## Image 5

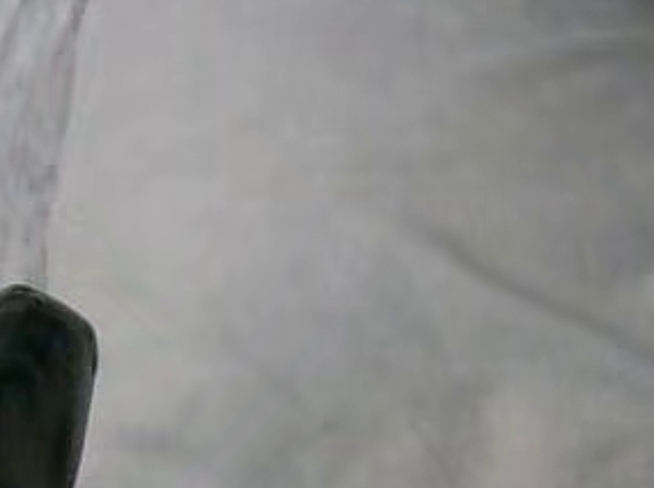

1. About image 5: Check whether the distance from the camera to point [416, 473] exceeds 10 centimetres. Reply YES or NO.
YES
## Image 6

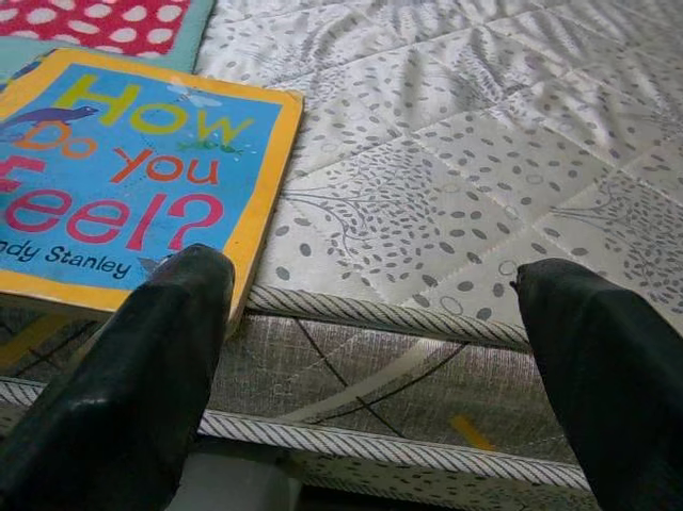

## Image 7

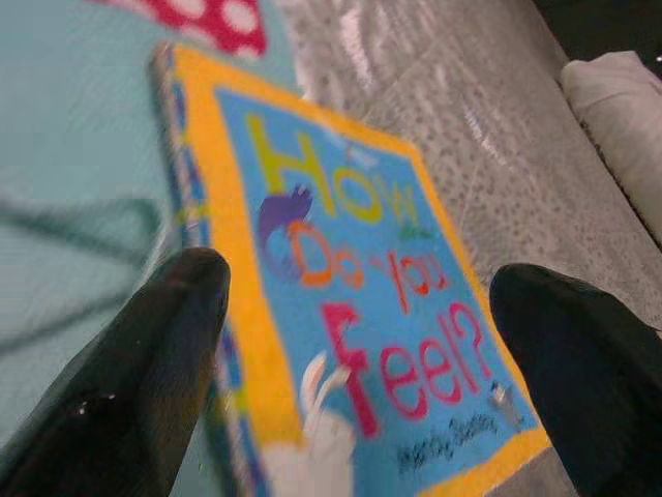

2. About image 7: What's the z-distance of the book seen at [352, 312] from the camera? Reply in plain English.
Its depth is about 14.8 centimetres.
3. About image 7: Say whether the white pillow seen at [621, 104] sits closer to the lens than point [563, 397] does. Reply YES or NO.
NO
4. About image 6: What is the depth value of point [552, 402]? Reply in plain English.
Roughly 8.6 centimetres from the viewpoint.
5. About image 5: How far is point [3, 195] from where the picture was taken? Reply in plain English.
Maybe 53.4 centimetres.
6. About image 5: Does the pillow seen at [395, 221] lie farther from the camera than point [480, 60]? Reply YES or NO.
NO
